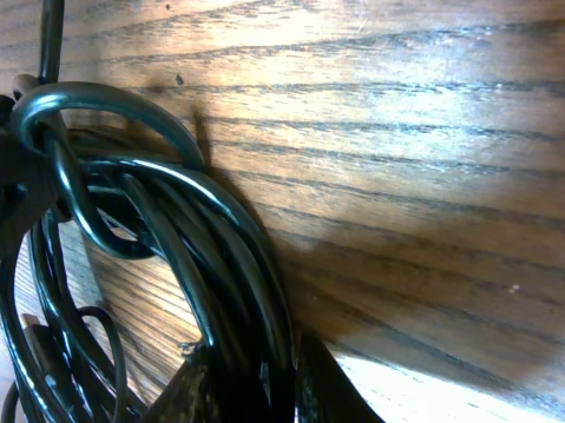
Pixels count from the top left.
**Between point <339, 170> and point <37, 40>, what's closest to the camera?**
Point <339, 170>.

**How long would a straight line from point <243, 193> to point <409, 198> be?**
40 millimetres.

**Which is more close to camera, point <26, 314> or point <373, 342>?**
Point <373, 342>.

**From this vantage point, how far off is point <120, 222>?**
100 millimetres.

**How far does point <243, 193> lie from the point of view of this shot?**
95 millimetres.

